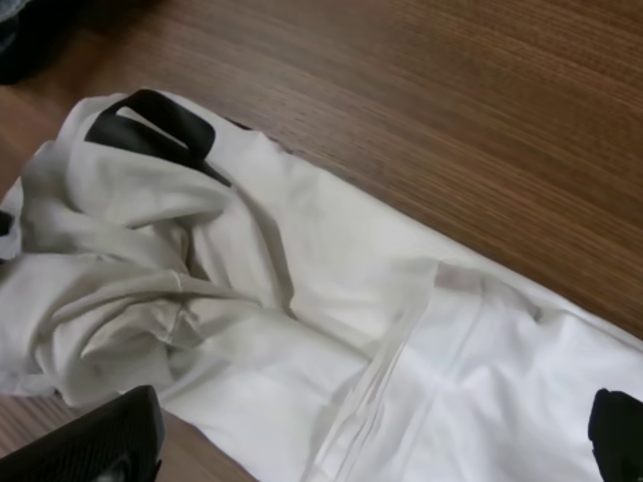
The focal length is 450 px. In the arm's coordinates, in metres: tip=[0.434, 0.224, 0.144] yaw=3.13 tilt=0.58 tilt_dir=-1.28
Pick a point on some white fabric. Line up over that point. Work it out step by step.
White fabric: at (379, 367)
Spot straight below the gripper: (438, 345)
Gap right in the picture ≈ -0.032 m
Gap up in the picture ≈ -0.011 m
Picture right, in the arm's axes = (cos(yaw), sin(yaw)) = (cos(3.13), sin(3.13)) = (-1.000, 0.012)
Picture up, in the arm's axes = (-sin(yaw), cos(yaw)) = (-0.012, -1.000)
Move = gap right · picture right + gap up · picture up = -0.032 · (-1.000, 0.012) + (-0.011) · (-0.012, -1.000) = (0.032, 0.011) m
New position = tip + move = (0.434, 0.224) + (0.032, 0.011) = (0.466, 0.235) m
Length of the move = √(0.032² + 0.011²) = 0.034 m
Lined up before moving (within 0.02 m)? 0.034 ≥ 0.02, so no
